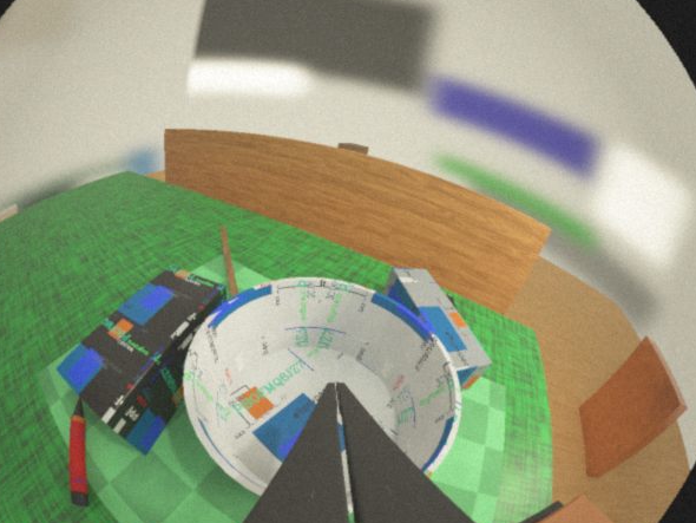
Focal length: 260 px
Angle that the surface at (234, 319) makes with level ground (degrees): 81
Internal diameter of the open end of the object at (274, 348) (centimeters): 17.9
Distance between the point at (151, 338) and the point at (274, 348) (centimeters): 12.3
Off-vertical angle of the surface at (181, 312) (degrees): 90
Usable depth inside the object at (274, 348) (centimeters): 7.8
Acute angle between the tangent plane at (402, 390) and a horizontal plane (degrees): 81
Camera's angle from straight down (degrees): 60
